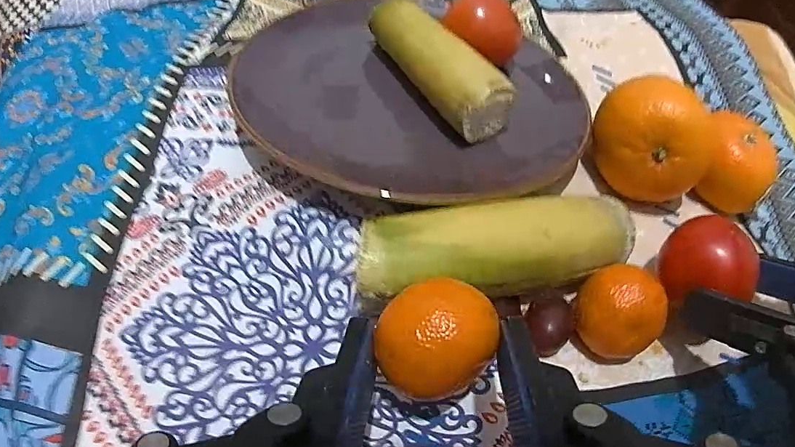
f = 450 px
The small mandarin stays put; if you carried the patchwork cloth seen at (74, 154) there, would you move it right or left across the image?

right

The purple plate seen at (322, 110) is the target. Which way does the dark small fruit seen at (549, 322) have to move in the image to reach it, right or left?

left

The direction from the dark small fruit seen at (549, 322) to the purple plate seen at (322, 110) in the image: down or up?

up

